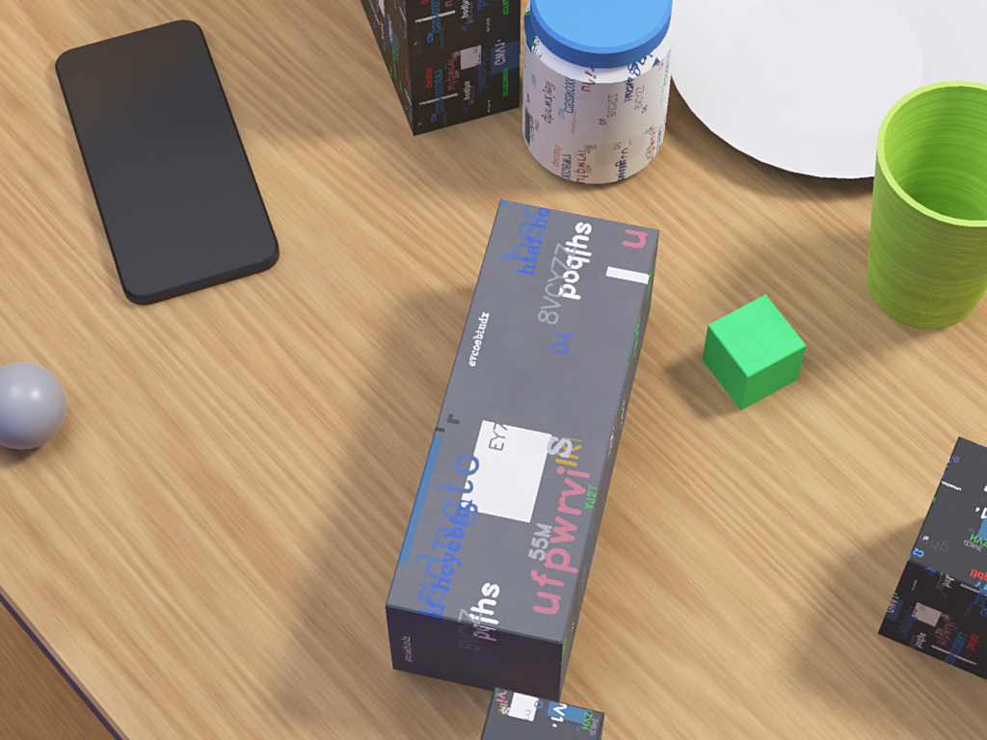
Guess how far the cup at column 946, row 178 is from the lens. 0.961 m
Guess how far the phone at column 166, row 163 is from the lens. 1.011 m
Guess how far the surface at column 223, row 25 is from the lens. 1.065 m
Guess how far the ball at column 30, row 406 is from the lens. 0.911 m
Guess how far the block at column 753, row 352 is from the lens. 0.928 m
